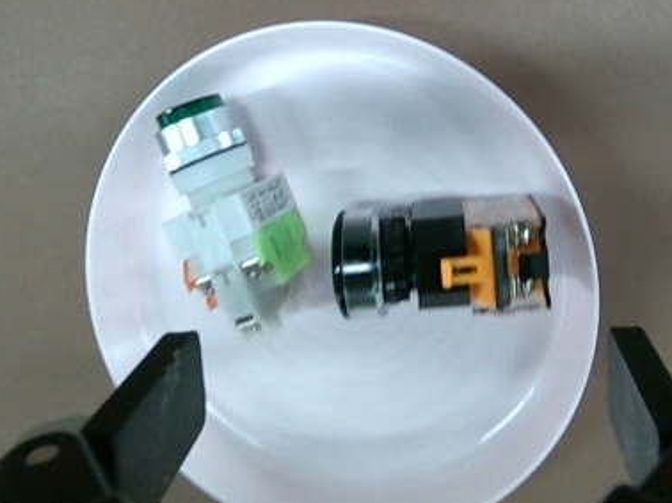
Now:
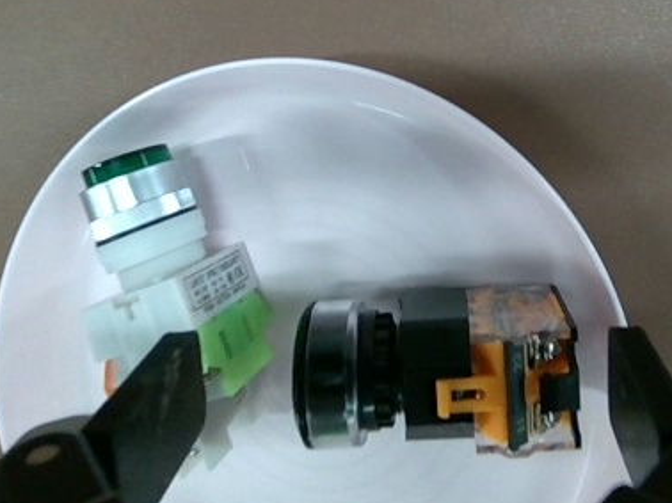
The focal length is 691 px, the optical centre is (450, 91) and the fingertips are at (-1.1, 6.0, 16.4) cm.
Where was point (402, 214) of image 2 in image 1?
[411, 145]
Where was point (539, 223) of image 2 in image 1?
[519, 146]
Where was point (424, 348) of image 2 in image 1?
[431, 237]
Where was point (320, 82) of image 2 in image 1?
[342, 41]
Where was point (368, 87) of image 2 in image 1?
[382, 44]
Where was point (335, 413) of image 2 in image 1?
[365, 290]
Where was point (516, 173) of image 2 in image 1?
[502, 109]
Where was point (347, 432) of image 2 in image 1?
[375, 305]
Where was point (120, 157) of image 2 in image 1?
[184, 104]
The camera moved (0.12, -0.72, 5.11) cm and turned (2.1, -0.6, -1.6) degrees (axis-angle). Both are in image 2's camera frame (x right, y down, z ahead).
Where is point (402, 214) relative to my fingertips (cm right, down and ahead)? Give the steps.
Same point in image 1: (411, 145)
Lens distortion: small
Corrected for the turn = (411, 145) rotated by (-2.1, 0.6, 1.6) degrees = (416, 170)
Disparity in y = 170 - 214 = -44 px
Pixels from centre = 170 - 91 = 79 px
Depth = (focal length * move down - pixels from centre * move ahead) / disparity = (691 * (-0.72) - 79 * 5.11) / (-44) = (-497.52 - 403.69) / (-44) = -901.21 / (-44) = 20.5 cm
Right of the camera = (x - centre x) * depth / focal length = (402 - 450) * 20.5 / 691 = -1.4 cm
Down from the camera = (y - centre y) * depth / focal length = (214 - 91) * 20.5 / 691 = 3.6 cm
Offset = (right, down, depth) - fingertips = (-1.4, 3.6, 20.5) - (-1.1, 6.0, 16.4) = (-0.3, -2.4, 4.1) cm
Between the fingers? no
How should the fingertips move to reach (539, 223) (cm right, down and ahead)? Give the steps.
Same point in image 1: (519, 146)
Lens distortion: small
Corrected for the turn = (519, 146) rotated by (-2.1, 0.6, 1.6) degrees = (525, 174)
Disparity in y = 174 - 223 = -49 px
Pixels from centre = 174 - 91 = 83 px
Depth = (focal length * move down - pixels from centre * move ahead) / disparity = (691 * (-0.72) - 83 * 5.11) / (-49) = (-497.52 - 424.13) / (-49) = -921.65 / (-49) = 18.8 cm
Right of the camera = (x - centre x) * depth / focal length = (539 - 450) * 18.8 / 691 = 2.4 cm
Down from the camera = (y - centre y) * depth / focal length = (223 - 91) * 18.8 / 691 = 3.6 cm
Offset = (right, down, depth) - fingertips = (2.4, 3.6, 18.8) - (-1.1, 6.0, 16.4) = (3.5, -2.4, 2.4) cm
Between the fingers? no
